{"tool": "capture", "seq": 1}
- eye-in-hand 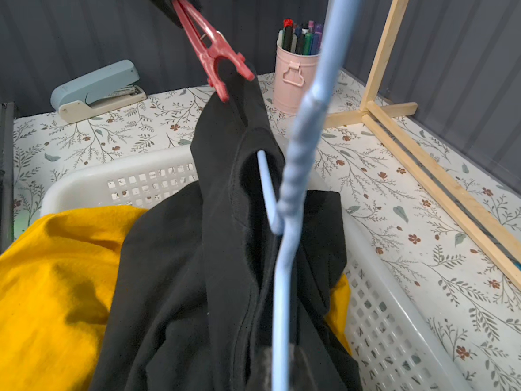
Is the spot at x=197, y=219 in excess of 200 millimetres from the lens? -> Yes
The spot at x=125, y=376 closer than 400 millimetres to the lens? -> Yes
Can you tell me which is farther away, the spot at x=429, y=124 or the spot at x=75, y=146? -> spot at x=429, y=124
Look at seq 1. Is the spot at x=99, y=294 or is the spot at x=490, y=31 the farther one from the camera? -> spot at x=490, y=31
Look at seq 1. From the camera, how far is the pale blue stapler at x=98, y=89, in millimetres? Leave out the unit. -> 546
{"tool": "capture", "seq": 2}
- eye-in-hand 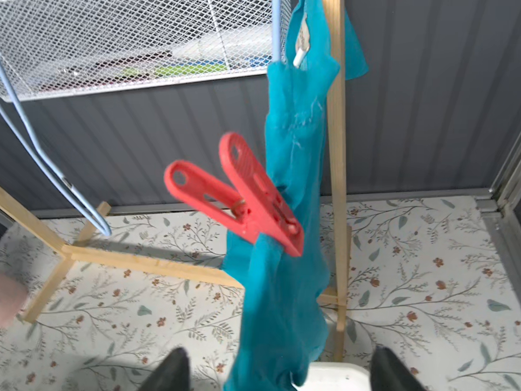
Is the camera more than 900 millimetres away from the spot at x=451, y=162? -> No
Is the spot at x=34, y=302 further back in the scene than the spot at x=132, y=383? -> Yes
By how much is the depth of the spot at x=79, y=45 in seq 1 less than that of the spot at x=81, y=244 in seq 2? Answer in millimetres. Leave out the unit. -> 130
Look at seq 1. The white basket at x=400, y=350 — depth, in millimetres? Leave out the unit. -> 230
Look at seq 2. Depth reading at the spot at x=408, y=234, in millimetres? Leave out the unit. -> 545
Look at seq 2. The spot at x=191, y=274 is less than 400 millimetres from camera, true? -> No
